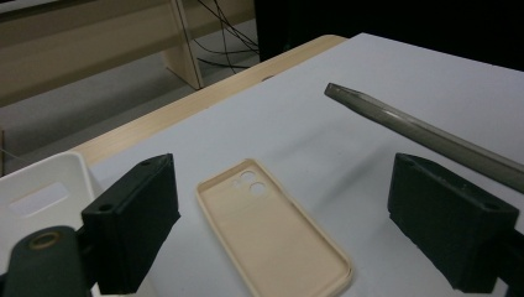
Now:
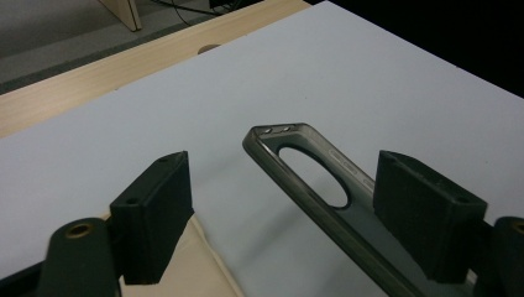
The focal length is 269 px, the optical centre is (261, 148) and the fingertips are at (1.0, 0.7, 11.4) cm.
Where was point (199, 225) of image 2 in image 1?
[279, 183]
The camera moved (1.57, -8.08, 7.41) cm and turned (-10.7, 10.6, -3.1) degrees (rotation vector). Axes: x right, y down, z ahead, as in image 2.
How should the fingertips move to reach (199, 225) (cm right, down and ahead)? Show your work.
In image 1: (279, 183)
Lens distortion: small
Corrected for the turn = (279, 183) rotated by (10.7, -10.6, 3.1) degrees = (228, 132)
Disparity in y = 132 - 225 = -93 px
Pixels from centre = 132 - 148 = -16 px
Depth = (focal length · move down - pixels from centre · move ahead) / disparity = (269 · (-8.08) - (-16) · 7.41) / (-93) = (-2173.52 - (-118.56)) / (-93) = -2054.96 / (-93) = 22.1 cm
Right of the camera = (x - centre x) · depth / focal length = (199 - 261) · 22.1 / 269 = -5.1 cm
Down from the camera = (y - centre y) · depth / focal length = (225 - 148) · 22.1 / 269 = 6.3 cm
From the fingertips = (right, down, depth) - fingertips = (-5.1, 6.3, 22.1) - (1.0, 0.7, 11.4) = (-6.1, 5.6, 10.7) cm
Between the fingers? no
